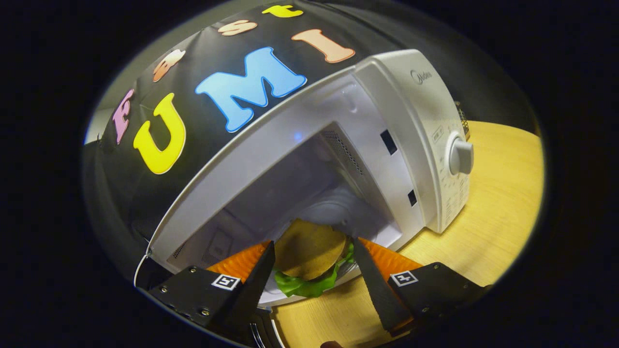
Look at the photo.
The nearer to the camera, of point [286, 81] and point [319, 267], is point [319, 267].
Seen from the camera, point [416, 256] lies at a depth of 5.7 inches.
From the lens, point [212, 103] is about 16.2 inches away.
In this image, the depth of point [180, 182] is roughly 17.6 inches.
From the look of it, point [225, 97] is 16.4 inches from the camera.
Point [238, 77] is at a depth of 15.8 inches.
